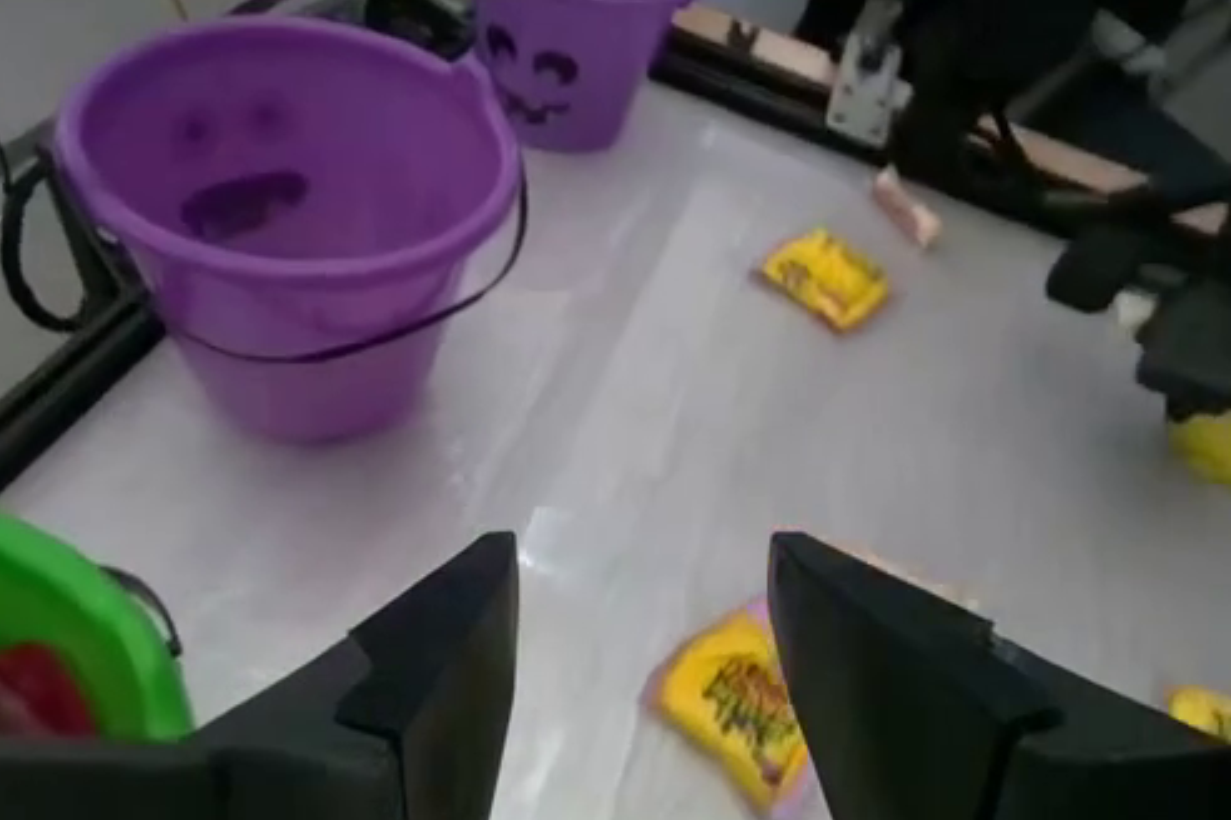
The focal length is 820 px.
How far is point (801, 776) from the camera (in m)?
0.319
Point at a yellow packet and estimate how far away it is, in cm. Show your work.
Location: (831, 279)
Endpoints: (783, 246), (876, 310)
Size in pixels = √((876 − 783)² + (310 − 246)²) = 113 px
Physical size ≈ 7.4 cm
Distance from the camera = focal length × physical size ÷ size in pixels = 820 × 7.4 ÷ 113 = 53.7 cm
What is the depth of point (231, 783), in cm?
3.7
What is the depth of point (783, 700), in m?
0.332
